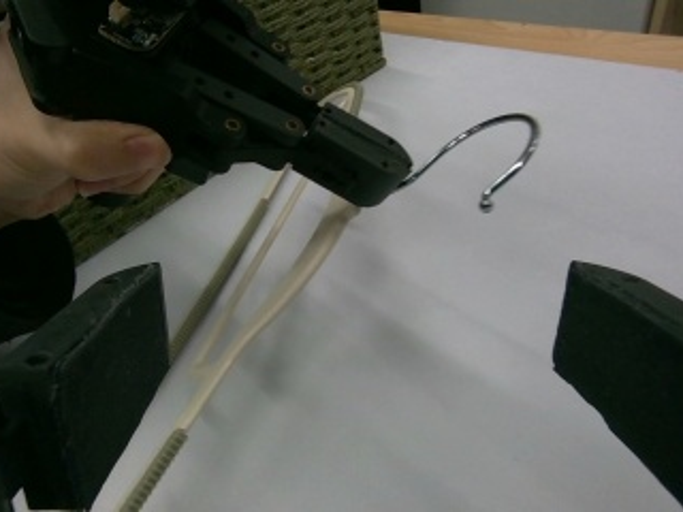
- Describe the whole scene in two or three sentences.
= A person's hand at the left holds a black gripper that is clamped on a cream clothes hanger near its shiny metal hook. A green woven basket stands behind it on a white surface. Two dark jaws, open and empty, reach in from the left and right edges of the view.
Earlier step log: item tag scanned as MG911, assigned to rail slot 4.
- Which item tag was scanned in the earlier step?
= The scanned item tag was MG911.
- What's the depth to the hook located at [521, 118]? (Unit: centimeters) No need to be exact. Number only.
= 33
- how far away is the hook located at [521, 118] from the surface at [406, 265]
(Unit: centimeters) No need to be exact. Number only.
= 15
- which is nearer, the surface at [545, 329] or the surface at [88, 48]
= surface at [88, 48]
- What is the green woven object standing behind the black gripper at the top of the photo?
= It is a woven basket.
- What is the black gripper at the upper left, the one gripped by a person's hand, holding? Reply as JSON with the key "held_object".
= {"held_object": "clothes hanger"}
